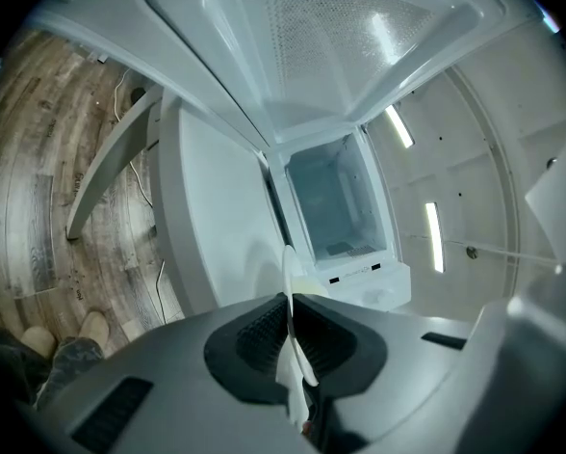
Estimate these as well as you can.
Prompt: From this vantage point, how far off is the point at (301, 240)? (Unit: mm)
Response: 305 millimeters

Prompt: I'm trying to tell which is farther from the camera, the point at (185, 104) or the point at (236, 223).
Response: The point at (236, 223)

Prompt: Can you estimate how far the point at (301, 240) is from the point at (350, 203)? (Unit: mm)
Response: 290 millimeters

Prompt: What is the depth value of the point at (332, 197)? (Unit: mm)
Response: 530 millimeters

Prompt: Taking depth into account, what's the distance between the point at (189, 299) and the point at (332, 197)? (Unit: mm)
Response: 540 millimeters

